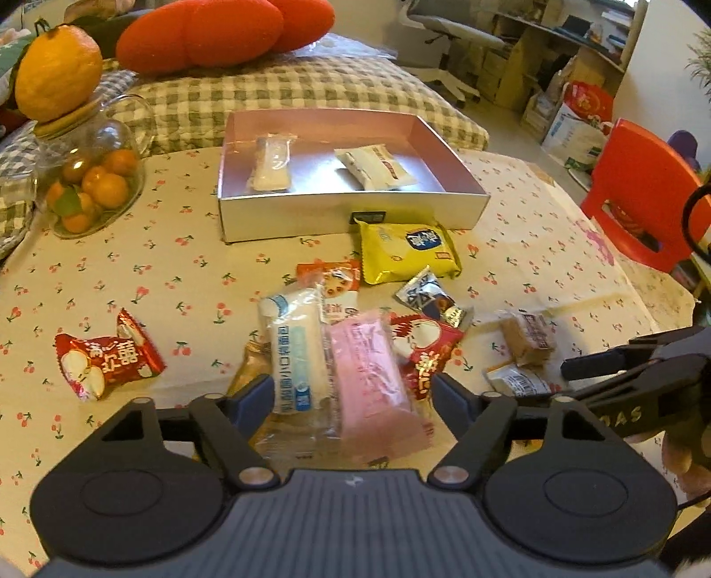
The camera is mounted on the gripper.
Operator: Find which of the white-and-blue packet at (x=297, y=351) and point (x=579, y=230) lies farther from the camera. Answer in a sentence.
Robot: Point (x=579, y=230) lies farther out.
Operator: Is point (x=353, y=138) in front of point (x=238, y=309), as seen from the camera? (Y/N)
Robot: N.
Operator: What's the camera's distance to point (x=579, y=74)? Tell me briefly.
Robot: Close to 110.8 cm.
